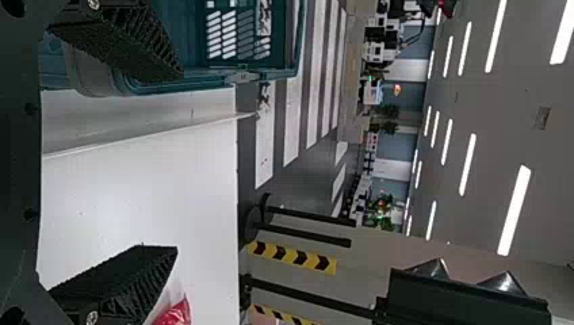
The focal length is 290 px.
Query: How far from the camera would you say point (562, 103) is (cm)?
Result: 294.6 cm.
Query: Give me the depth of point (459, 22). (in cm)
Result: 834.7 cm.
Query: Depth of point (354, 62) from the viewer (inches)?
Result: 268.7 in.
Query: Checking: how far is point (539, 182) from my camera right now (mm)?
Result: 3144 mm.
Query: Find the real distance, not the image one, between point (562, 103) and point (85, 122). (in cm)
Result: 402.9 cm.
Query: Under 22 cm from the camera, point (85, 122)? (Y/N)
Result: N.
